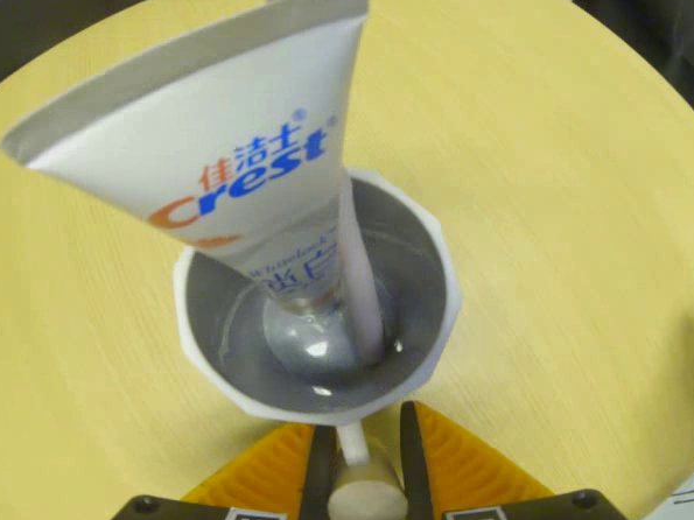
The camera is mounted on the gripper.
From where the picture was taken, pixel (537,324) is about 0.18 metres away.
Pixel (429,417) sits 0.12 metres from the camera.
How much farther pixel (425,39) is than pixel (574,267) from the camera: 0.04 metres.
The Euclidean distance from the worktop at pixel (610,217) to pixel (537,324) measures 0.09 metres.
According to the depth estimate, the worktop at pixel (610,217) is 0.19 metres from the camera.
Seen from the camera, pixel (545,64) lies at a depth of 0.21 metres.
